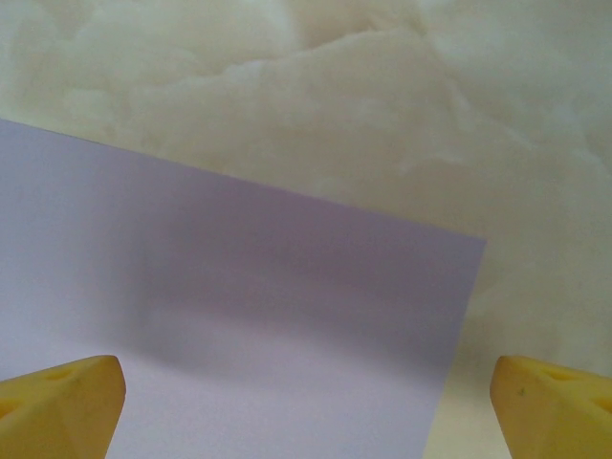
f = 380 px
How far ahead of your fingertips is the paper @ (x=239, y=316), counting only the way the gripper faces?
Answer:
The axial distance from the jaws to the paper @ (x=239, y=316) is 0.02 m.
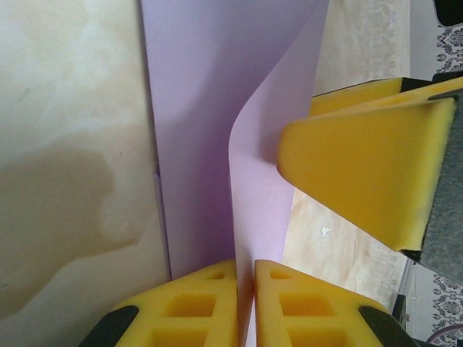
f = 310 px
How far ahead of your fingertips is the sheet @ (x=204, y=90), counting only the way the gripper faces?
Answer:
The axial distance from the jaws to the sheet @ (x=204, y=90) is 0.02 m.
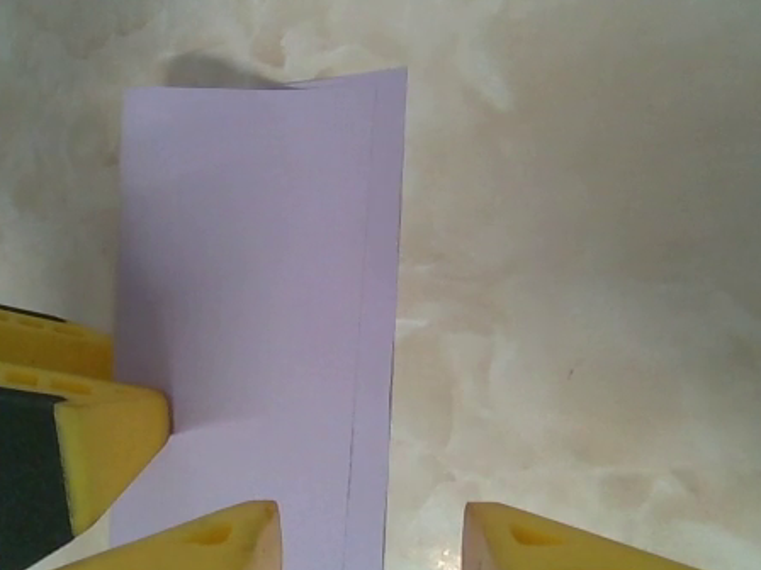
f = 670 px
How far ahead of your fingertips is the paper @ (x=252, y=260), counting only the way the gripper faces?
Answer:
The axial distance from the jaws to the paper @ (x=252, y=260) is 0.10 m.
